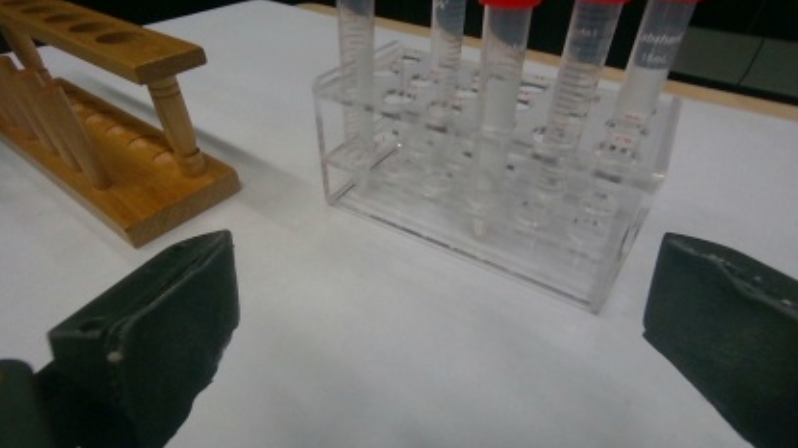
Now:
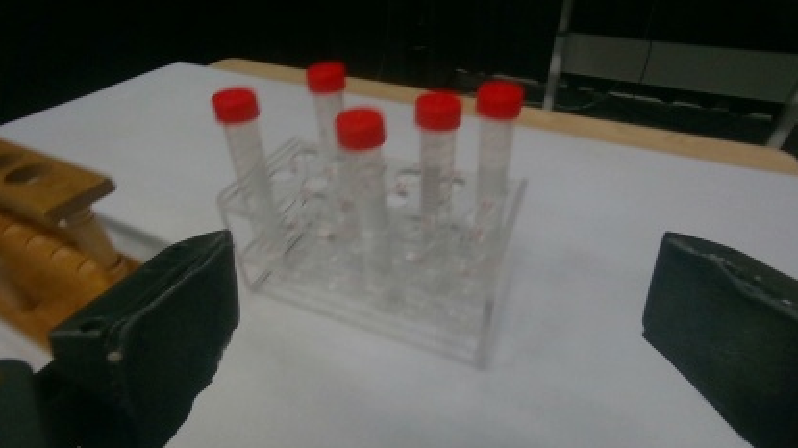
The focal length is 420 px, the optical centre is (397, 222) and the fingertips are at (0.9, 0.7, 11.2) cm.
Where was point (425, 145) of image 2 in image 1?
[579, 20]
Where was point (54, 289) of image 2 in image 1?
[130, 173]
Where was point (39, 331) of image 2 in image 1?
[112, 208]
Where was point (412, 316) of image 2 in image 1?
[516, 246]
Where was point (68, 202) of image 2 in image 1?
[158, 63]
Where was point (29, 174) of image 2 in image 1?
[121, 38]
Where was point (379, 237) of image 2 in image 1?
[502, 135]
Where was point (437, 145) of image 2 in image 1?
[594, 21]
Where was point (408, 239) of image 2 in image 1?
[527, 152]
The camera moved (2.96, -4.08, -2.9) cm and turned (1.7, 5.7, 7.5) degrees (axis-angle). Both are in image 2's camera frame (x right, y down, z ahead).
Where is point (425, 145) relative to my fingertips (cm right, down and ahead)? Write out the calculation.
In image 1: (579, 20)
Lens distortion: small
With the camera's turn undone = (579, 20) rotated by (-1.7, -5.7, -7.5) degrees = (504, 23)
Parallax in y = 23 - 145 = -122 px
Pixels from centre = 23 - 222 = -199 px
Depth = (focal length * move down - pixels from centre * move ahead) / parallax = (420 * (-4.08) - (-199) * (-2.9)) / (-122) = (-1713.6 - 577.1) / (-122) = -2290.7 / (-122) = 18.8 cm
Right of the camera = (x - centre x) * depth / focal length = (425 - 397) * 18.8 / 420 = 1.3 cm
Down from the camera = (y - centre y) * depth / focal length = (145 - 222) * 18.8 / 420 = -3.4 cm
Offset = (right, down, depth) - fingertips = (1.3, -3.4, 18.8) - (0.9, 0.7, 11.2) = (0.4, -4.1, 7.6) cm
Between the fingers? no
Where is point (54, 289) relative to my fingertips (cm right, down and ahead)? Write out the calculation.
In image 1: (130, 173)
Lens distortion: small
With the camera's turn undone = (130, 173) rotated by (-1.7, -5.7, -7.5) degrees = (64, 223)
Parallax in y = 223 - 289 = -66 px
Pixels from centre = 223 - 222 = 1 px
Depth = (focal length * move down - pixels from centre * move ahead) / parallax = (420 * (-4.08) - 1 * (-2.9)) / (-66) = (-1713.6 - (-2.9)) / (-66) = -1710.7 / (-66) = 25.9 cm
Right of the camera ≈ -21.4 cm
Down from the camera ≈ 4.2 cm
Offset = (right, down, depth) - fingertips = (-21.4, 4.2, 25.9) - (0.9, 0.7, 11.2) = (-22.3, 3.5, 14.7) cm
Between the fingers? no
